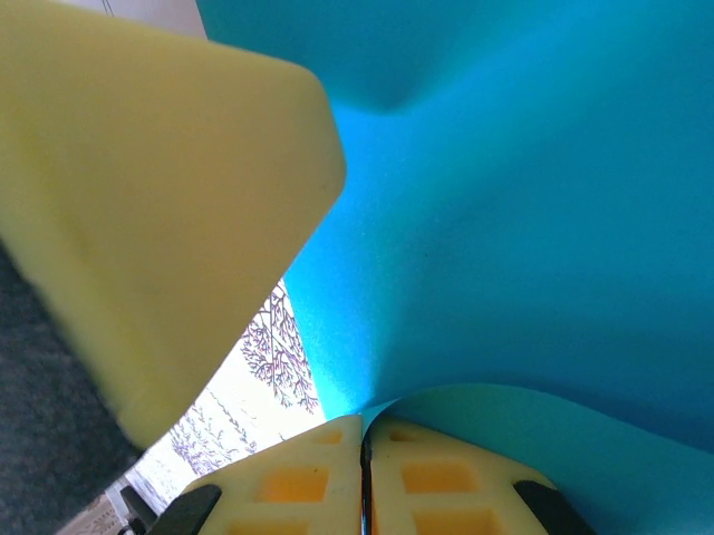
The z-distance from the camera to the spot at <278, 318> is 11.0 cm.
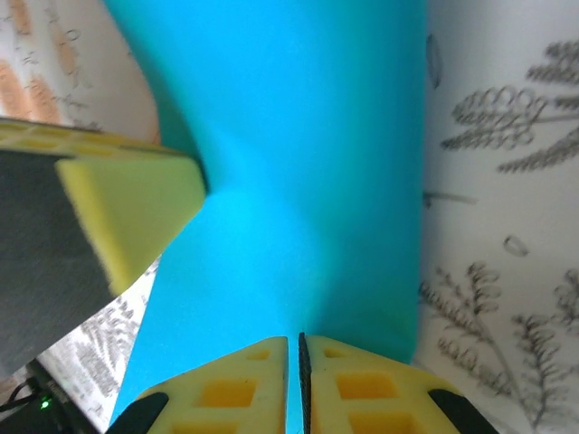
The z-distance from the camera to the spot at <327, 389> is 6.3 cm.
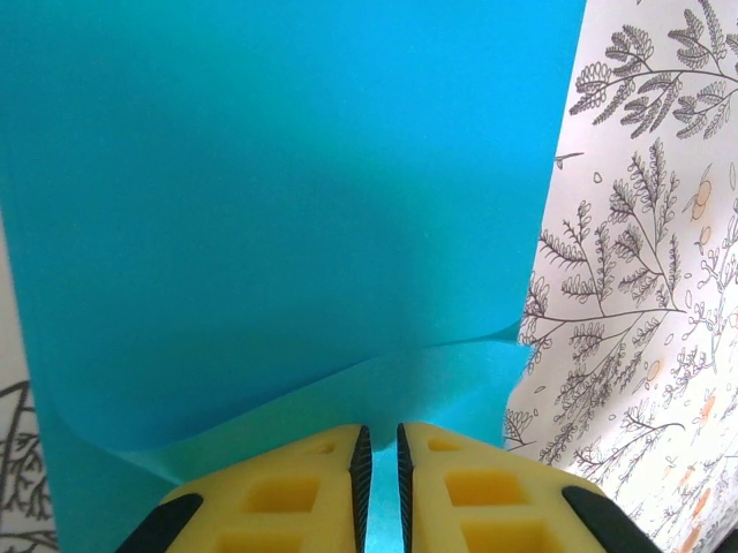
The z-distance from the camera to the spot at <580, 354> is 13.7 cm.
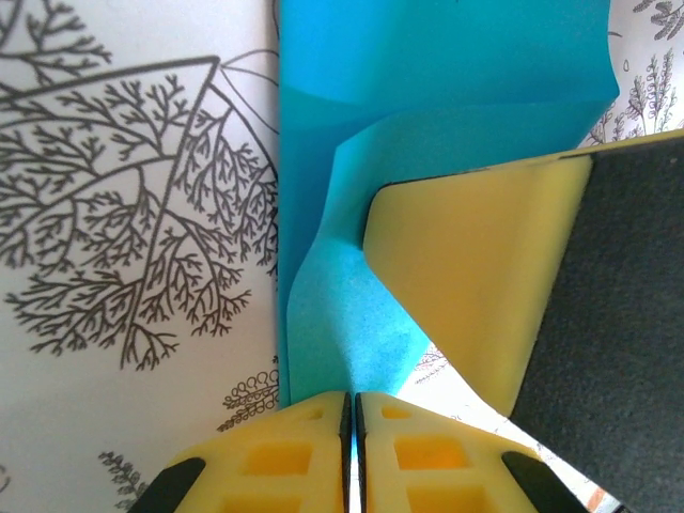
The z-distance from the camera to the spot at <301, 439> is 7.0 cm.
